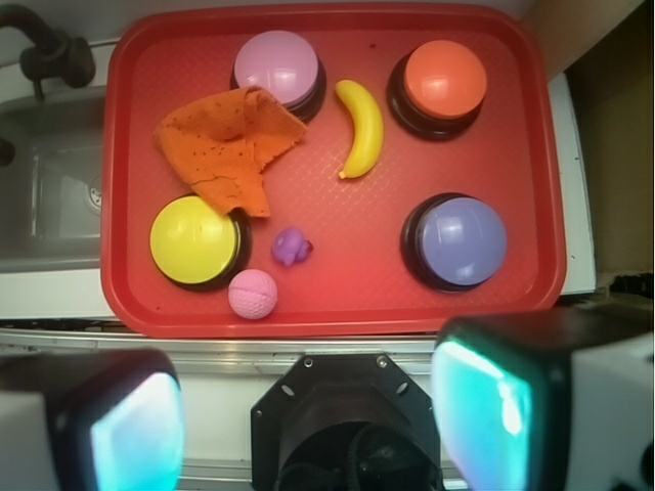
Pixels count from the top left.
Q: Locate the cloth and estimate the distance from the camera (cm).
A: [227, 148], 28.3cm
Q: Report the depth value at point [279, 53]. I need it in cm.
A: 27.3cm
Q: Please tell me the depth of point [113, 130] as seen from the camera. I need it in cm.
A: 29.3cm
